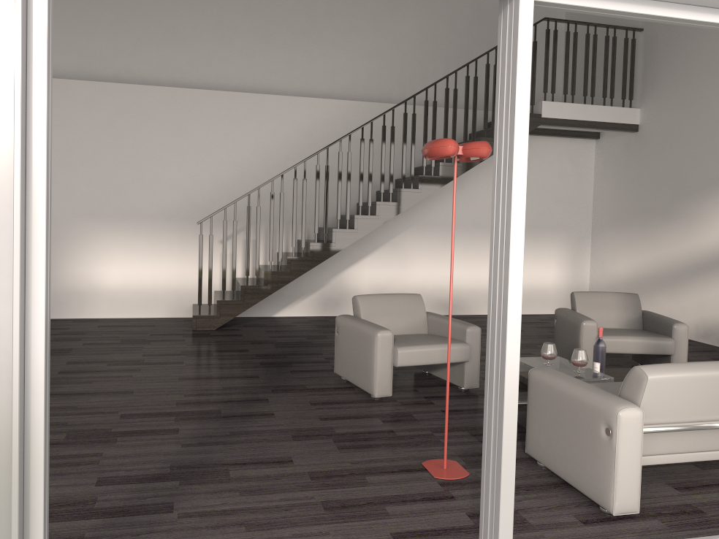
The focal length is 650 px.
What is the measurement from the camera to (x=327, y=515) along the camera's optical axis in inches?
118

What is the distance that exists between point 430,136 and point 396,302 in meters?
4.25

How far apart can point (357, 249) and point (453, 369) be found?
397cm

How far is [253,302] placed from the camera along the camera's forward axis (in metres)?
7.79

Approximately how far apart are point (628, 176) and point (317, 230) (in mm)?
4562

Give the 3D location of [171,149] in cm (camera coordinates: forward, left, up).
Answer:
(835, 244, 156)

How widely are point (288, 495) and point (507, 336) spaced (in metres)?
1.54

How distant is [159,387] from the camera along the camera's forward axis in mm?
5108

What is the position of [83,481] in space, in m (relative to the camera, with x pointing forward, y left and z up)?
(3.30, 1.39, -1.07)

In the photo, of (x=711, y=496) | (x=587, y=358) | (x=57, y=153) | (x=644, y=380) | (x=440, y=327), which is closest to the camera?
(x=644, y=380)

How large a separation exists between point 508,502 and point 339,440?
1.81 meters

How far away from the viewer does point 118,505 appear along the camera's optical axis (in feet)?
10.00

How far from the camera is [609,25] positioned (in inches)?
341

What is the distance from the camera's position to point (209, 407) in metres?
4.63

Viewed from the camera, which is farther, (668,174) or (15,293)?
(668,174)

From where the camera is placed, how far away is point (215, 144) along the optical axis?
8.49 meters

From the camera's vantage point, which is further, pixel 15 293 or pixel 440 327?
pixel 440 327

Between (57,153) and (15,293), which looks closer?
(15,293)

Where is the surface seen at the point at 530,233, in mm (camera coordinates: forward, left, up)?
(9728, -2576, 545)

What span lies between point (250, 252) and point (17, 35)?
6.97m

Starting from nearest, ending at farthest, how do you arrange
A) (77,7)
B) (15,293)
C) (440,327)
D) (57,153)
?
(15,293)
(440,327)
(57,153)
(77,7)

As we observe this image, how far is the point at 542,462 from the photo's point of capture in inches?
142

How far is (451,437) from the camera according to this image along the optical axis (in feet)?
13.6
